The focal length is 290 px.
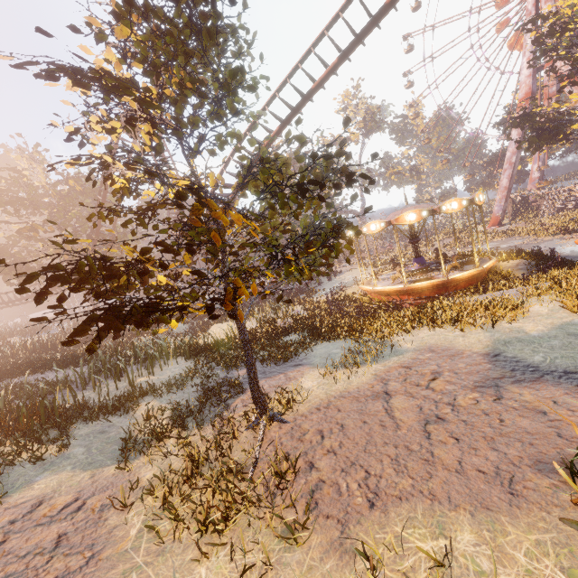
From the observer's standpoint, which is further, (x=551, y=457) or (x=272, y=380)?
(x=272, y=380)

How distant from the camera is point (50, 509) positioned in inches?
181

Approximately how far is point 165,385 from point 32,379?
921 cm

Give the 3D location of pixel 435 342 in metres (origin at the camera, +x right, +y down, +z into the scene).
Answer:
(4.14, 1.52, 8.16)

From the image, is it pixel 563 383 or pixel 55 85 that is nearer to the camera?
pixel 55 85

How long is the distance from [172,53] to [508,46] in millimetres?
57297

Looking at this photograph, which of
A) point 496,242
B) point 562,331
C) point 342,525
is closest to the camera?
point 342,525

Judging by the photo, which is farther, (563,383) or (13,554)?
(563,383)

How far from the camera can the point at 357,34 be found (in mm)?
13922

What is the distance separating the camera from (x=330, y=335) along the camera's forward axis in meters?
11.1

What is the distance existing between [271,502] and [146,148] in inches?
217

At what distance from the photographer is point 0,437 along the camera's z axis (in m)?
7.52

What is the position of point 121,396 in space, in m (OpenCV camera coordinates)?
(-5.07, 3.24, 8.75)

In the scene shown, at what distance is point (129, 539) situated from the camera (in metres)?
3.95

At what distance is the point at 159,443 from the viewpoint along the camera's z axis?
628 centimetres

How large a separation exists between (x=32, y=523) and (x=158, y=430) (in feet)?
7.85

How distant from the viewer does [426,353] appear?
25.2 feet

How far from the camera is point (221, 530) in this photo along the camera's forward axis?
3.82 m

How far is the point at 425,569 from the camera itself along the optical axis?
301cm

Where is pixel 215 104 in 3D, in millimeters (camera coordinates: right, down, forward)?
(-1120, -2811, 4398)

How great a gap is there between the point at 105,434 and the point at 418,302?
14.8m

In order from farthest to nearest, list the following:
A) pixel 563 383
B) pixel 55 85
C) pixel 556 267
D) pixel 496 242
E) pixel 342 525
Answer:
pixel 496 242 > pixel 556 267 > pixel 563 383 > pixel 55 85 > pixel 342 525

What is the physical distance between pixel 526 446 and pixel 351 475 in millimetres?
2536
